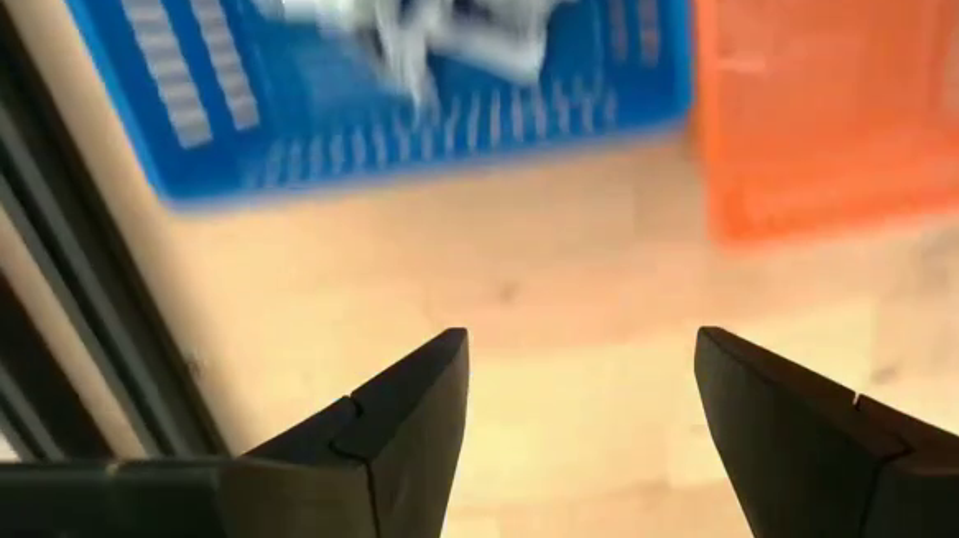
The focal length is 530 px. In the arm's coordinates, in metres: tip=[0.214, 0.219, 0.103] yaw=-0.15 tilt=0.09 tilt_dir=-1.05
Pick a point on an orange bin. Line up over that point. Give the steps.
Orange bin: pixel (875, 51)
Where the gripper would land: (542, 188)
Error right in the image ≈ 0.119 m
Error up in the image ≈ 0.050 m
Image right, in the arm's axes = (cos(yaw), sin(yaw)) = (cos(-0.15), sin(-0.15)) = (0.989, -0.149)
Image up, in the arm's axes = (-sin(yaw), cos(yaw)) = (0.149, 0.989)
Move = error right * image right + error up * image up = 0.119 * (0.989, -0.149) + 0.050 * (0.149, 0.989) = (0.125, 0.032) m
Goal = tip + move = (0.214, 0.219) + (0.125, 0.032) = (0.339, 0.251) m
Length of the move = sqrt(0.125^2 + 0.032^2) = 0.129 m
Lined up before the move (within 0.02 m)? 0.129 >= 0.02, so no
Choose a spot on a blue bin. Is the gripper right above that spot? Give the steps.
Blue bin: pixel (260, 115)
Where the gripper would land: (542, 188)
Error right in the image ≈ -0.100 m
Error up in the image ≈ 0.030 m
Image right, in the arm's axes = (cos(yaw), sin(yaw)) = (cos(-0.15), sin(-0.15)) = (0.989, -0.149)
Image up, in the arm's axes = (-sin(yaw), cos(yaw)) = (0.149, 0.989)
Move = error right * image right + error up * image up = -0.100 * (0.989, -0.149) + 0.030 * (0.149, 0.989) = (-0.094, 0.045) m
Goal = tip + move = (0.214, 0.219) + (-0.094, 0.045) = (0.120, 0.264) m
Length of the move = sqrt((-0.094)^2 + 0.045^2) = 0.104 m
Lined up (within 0.02 m)? 0.104 >= 0.02, so no
